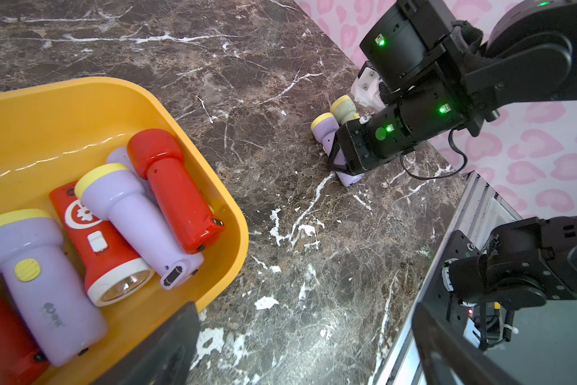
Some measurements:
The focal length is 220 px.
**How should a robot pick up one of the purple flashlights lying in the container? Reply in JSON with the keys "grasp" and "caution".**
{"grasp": "Close the fingers across the narrower handle and lift straight up", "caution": "Avoid pressing the lens or knocking the neighbouring flashlights"}

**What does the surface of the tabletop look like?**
It is dark brown-grey with a marble-like pattern of white veins and pale patches.

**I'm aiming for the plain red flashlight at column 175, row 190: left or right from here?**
Left

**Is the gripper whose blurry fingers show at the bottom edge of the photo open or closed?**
Open, with its fingers apart

